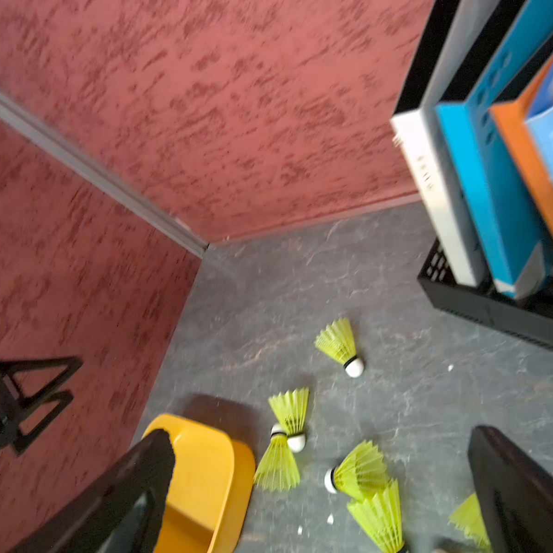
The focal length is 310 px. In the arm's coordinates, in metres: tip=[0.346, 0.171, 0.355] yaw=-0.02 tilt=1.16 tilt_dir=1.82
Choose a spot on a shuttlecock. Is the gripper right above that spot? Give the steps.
Shuttlecock: pixel (357, 477)
Spot straight below the gripper: (485, 493)
Offset right in the image ≈ -0.136 m
Offset up in the image ≈ 0.015 m
Image right, in the arm's axes = (cos(yaw), sin(yaw)) = (cos(-0.02), sin(-0.02)) = (1.000, -0.020)
Image up, in the arm's axes = (-sin(yaw), cos(yaw)) = (0.020, 1.000)
Move = offset right × image right + offset up × image up = -0.136 × (1.000, -0.020) + 0.015 × (0.020, 1.000) = (-0.136, 0.018) m
Target = tip + move = (0.346, 0.171) + (-0.136, 0.018) = (0.210, 0.189) m
Length of the move = √((-0.136)² + 0.018²) = 0.137 m
Lined up (within 0.02 m)? 0.137 ≥ 0.02, so no
